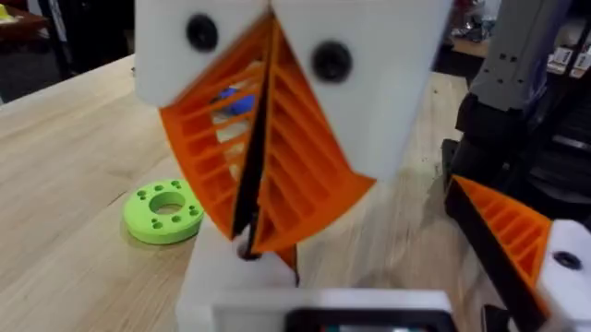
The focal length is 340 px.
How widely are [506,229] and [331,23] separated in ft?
0.468

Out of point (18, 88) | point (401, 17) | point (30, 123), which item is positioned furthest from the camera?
point (18, 88)

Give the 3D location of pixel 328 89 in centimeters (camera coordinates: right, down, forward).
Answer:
(1.1, -2.4, 10.3)

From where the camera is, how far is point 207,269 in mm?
120

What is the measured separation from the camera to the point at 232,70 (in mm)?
124

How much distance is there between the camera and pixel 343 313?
9.8 centimetres

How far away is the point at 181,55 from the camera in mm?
117

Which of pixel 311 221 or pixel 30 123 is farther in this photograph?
pixel 30 123

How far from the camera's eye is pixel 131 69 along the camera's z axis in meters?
0.717

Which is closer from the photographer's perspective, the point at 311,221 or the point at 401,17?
the point at 401,17

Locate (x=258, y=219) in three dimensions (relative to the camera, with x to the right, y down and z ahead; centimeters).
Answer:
(-1.6, 2.2, 15.1)

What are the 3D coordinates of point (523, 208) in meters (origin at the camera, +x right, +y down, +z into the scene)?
(0.120, 0.021, 0.175)

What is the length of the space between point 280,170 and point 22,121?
56.7cm

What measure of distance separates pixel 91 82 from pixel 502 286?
72.7 centimetres

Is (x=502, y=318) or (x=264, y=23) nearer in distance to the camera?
(x=264, y=23)

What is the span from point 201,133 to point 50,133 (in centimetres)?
47.9

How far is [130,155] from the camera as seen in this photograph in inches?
18.55

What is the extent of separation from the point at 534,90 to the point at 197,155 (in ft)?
1.343

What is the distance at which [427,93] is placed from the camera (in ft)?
2.498

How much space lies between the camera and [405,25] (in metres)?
0.089

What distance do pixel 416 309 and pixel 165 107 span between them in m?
0.115

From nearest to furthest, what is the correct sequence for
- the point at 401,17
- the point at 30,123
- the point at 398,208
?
the point at 401,17 → the point at 398,208 → the point at 30,123

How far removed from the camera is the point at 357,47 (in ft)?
0.310
